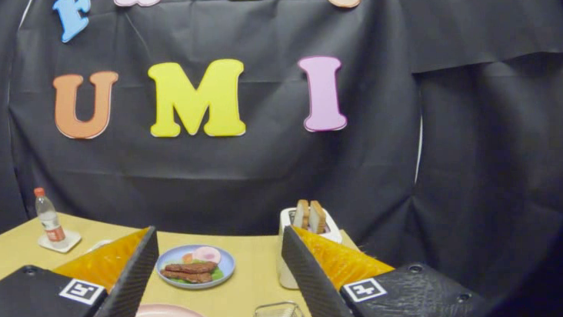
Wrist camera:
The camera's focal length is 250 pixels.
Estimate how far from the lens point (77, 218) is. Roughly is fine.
0.66 m
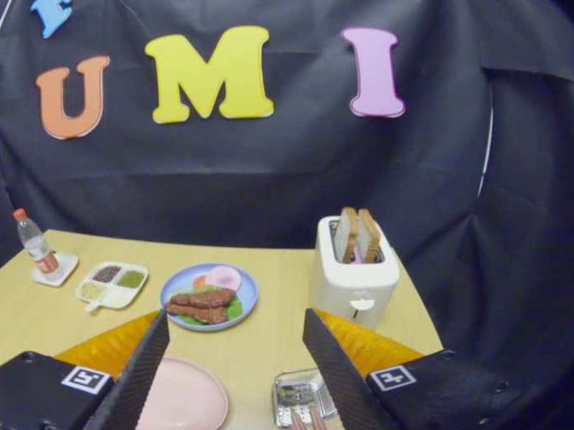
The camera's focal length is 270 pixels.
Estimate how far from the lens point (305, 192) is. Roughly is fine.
0.74 m
